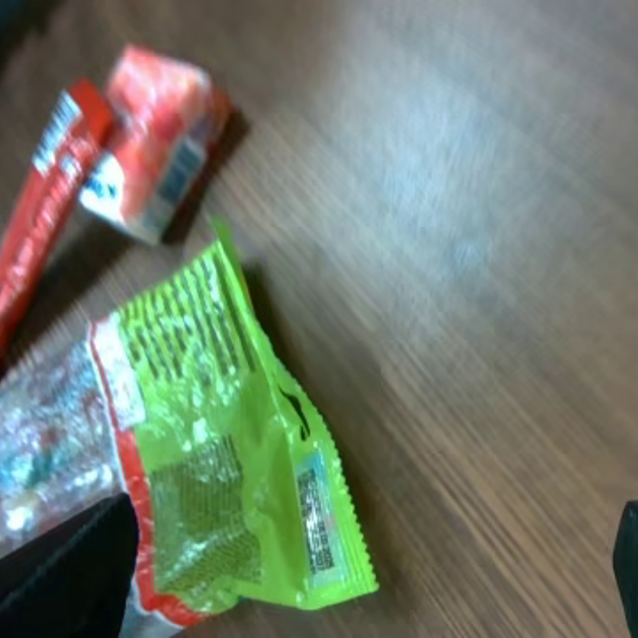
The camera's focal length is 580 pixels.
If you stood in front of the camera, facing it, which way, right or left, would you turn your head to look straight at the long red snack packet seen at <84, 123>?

right

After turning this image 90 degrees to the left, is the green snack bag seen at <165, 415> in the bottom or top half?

bottom

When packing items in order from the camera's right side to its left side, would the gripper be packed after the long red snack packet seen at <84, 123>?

no

